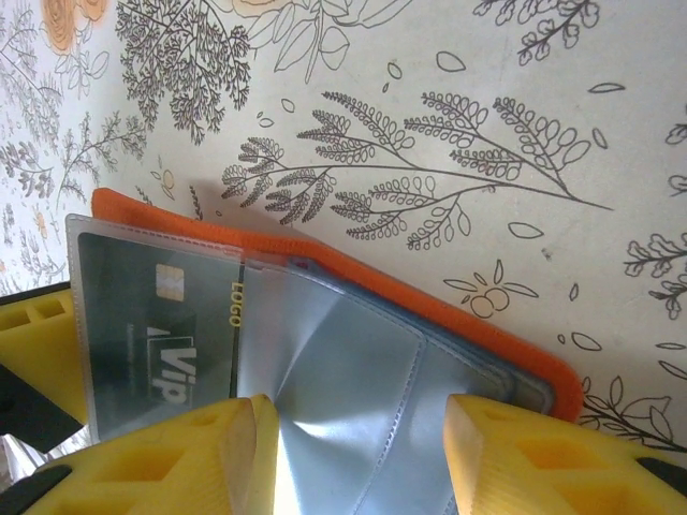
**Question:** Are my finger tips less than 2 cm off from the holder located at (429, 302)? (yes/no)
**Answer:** no

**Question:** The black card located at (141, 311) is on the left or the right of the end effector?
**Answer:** left

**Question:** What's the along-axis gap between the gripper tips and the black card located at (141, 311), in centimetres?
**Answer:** 3.5 cm

